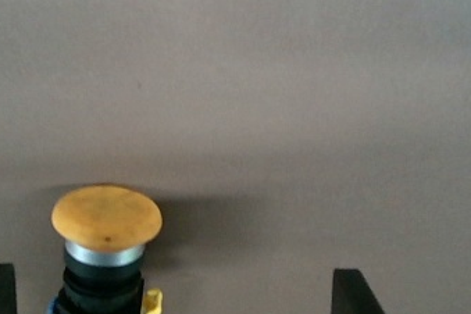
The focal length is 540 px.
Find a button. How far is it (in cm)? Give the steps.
Position in the image: (103, 291)
Edge pixels: (58, 292), (162, 300)
Size in pixels = sqrt((162 - 58)^2 + (300 - 292)^2) = 104 px
Real size: about 3.9 cm
Distance = focal length * real size / size in pixels = 540 * 3.9 / 104 = 20.2 cm
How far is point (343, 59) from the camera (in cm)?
20.3
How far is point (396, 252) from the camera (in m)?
0.221
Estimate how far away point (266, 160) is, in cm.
21.0
